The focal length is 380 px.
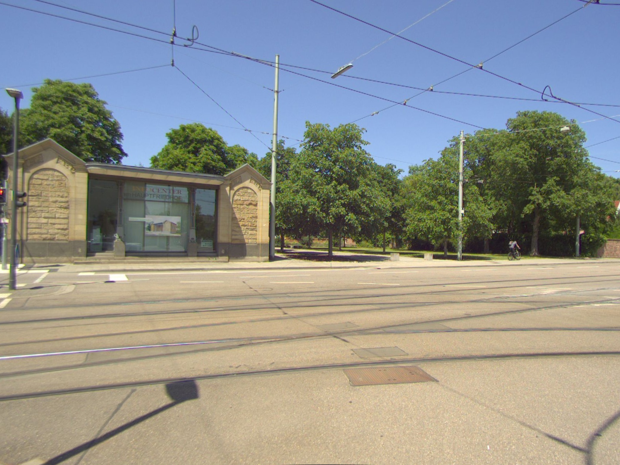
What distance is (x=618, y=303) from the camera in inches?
349

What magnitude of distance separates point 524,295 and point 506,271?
28.1 feet

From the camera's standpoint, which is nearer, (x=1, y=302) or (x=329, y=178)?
(x=1, y=302)

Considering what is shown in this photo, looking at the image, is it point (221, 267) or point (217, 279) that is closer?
point (217, 279)

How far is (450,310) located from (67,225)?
17.6 meters

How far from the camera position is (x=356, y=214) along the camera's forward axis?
80.0ft

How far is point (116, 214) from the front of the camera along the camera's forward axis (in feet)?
63.3

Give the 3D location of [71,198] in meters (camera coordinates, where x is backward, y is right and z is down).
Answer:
(-18.18, -10.95, -1.49)

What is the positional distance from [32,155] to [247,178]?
981 cm

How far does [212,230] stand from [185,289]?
1191 centimetres

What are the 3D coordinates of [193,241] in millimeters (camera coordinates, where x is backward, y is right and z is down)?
(-20743, -6165, 471)

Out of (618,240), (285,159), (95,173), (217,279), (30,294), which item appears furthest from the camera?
(618,240)

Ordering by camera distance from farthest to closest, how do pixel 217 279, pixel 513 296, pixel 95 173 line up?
pixel 95 173
pixel 217 279
pixel 513 296

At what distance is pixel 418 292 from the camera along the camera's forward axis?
33.8ft

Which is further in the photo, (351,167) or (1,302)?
(351,167)

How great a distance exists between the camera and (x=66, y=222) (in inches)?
715

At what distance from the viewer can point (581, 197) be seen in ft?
110

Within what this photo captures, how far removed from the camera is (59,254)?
1797 cm

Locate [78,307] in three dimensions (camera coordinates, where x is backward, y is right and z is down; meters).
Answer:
(-7.65, -4.47, 1.41)

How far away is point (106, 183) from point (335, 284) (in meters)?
17.5

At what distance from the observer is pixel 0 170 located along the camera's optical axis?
1863 cm

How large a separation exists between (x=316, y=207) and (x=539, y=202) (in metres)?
23.9

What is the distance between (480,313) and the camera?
761 cm
